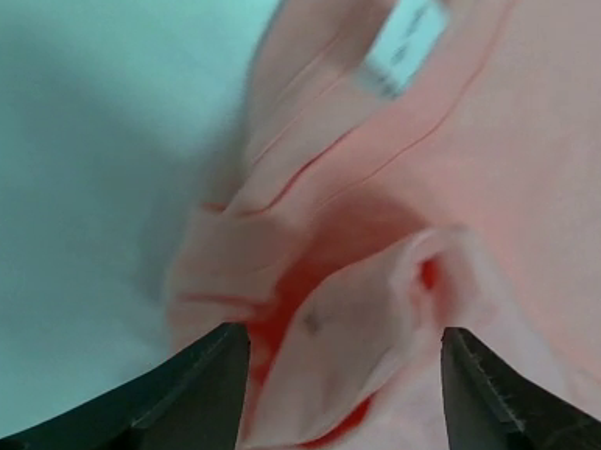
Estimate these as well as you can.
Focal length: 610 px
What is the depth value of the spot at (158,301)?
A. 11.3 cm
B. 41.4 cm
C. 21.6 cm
C
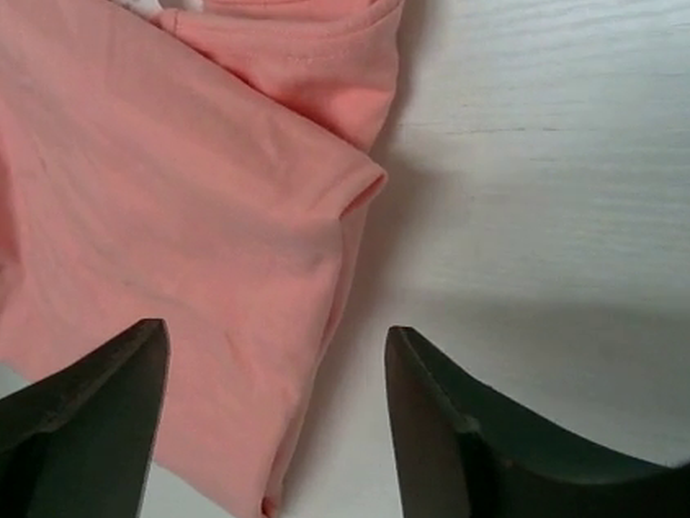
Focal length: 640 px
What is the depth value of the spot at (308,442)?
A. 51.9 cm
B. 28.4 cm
B
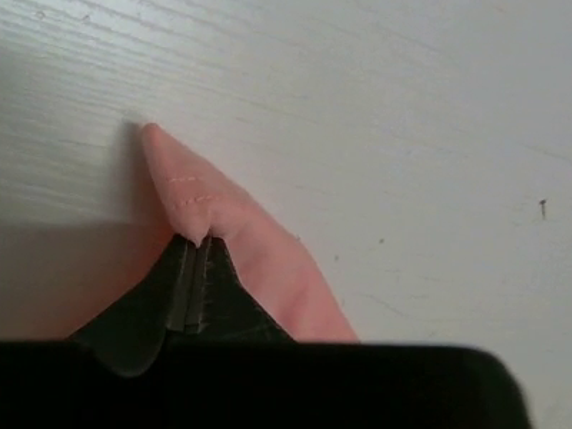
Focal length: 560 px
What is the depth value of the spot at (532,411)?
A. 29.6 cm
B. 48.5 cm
A
